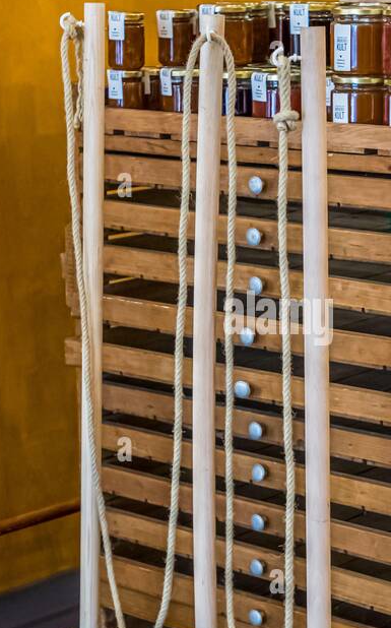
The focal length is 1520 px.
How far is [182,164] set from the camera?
2.75 meters

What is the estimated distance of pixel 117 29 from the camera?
10.6 feet

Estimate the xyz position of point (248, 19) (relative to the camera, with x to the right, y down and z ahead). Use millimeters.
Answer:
(108, -596, 3111)

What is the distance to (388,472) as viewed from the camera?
10.0 ft

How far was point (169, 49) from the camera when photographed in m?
3.17

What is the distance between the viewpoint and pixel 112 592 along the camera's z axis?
293cm

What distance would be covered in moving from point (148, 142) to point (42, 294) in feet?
2.24

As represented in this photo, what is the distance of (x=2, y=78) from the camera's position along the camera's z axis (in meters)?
3.51

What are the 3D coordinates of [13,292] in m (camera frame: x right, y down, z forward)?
(-0.42, -0.05, 3.60)

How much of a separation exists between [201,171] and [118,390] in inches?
32.3

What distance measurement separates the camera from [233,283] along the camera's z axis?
2.90 meters

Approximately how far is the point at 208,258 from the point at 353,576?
2.29 ft

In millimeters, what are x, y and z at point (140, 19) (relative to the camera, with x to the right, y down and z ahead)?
(-114, -615, 3223)

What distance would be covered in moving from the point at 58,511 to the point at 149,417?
1.77ft

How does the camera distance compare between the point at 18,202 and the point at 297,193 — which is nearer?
the point at 297,193

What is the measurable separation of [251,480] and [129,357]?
0.41m

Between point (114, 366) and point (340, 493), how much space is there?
63 cm

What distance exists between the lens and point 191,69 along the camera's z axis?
105 inches

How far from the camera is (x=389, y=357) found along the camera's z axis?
271cm
